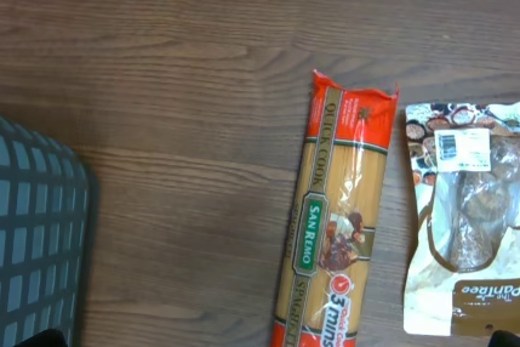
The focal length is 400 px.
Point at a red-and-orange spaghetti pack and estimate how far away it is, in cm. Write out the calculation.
Position in the image: (330, 244)
Endpoints: (288, 230), (373, 246)
Size in pixels = √((373 - 288)² + (246 - 230)²) = 86 px
Actual size ≈ 8.3 cm
Distance from the camera = focal length · actual size / size in pixels = 400 · 8.3 / 86 = 38.6 cm
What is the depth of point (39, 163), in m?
0.305
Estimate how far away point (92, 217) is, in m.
0.424
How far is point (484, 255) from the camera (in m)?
0.367
